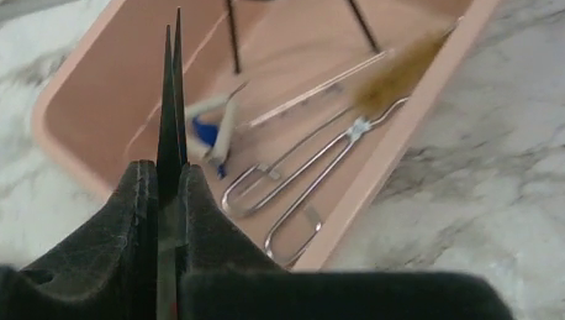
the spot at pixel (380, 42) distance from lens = 45 centimetres
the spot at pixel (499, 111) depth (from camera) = 42 centimetres
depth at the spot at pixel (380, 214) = 42 centimetres
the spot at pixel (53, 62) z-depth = 52 centimetres
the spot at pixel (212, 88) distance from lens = 47 centimetres
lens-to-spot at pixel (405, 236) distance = 41 centimetres
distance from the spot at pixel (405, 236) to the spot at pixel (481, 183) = 7 centimetres
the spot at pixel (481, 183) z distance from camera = 41 centimetres
